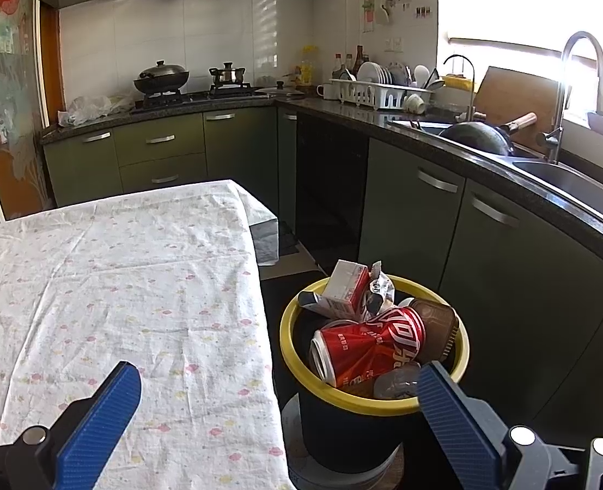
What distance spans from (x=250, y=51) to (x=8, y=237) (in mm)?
1959

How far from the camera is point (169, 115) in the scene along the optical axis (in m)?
1.501

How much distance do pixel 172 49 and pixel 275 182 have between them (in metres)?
1.113

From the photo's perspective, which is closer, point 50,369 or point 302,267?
point 50,369

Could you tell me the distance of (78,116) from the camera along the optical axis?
1460 mm

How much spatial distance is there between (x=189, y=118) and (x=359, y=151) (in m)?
0.956

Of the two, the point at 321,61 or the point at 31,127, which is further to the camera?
the point at 321,61

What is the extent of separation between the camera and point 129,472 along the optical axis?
0.174 meters

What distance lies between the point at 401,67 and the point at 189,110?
42.44 inches

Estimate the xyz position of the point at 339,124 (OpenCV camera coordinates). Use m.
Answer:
(0.136, -0.427, 1.130)

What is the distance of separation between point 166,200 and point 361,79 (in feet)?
4.357

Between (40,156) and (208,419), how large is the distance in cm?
177.4

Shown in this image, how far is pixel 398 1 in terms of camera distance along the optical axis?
1334mm

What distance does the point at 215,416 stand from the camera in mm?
227

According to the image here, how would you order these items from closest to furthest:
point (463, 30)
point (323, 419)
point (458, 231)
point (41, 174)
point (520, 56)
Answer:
point (323, 419), point (458, 231), point (520, 56), point (463, 30), point (41, 174)

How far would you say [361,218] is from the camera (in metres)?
1.126

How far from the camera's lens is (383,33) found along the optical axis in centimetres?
151.1

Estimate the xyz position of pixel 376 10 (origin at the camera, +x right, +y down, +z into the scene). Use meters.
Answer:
(0.437, -1.314, 1.499)

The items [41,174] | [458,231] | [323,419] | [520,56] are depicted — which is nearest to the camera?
[323,419]

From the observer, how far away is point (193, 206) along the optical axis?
0.549 metres

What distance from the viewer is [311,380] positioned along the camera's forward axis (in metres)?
0.316

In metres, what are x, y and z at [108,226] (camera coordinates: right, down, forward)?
(-0.330, -0.037, 0.508)

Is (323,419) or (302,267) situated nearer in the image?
(323,419)
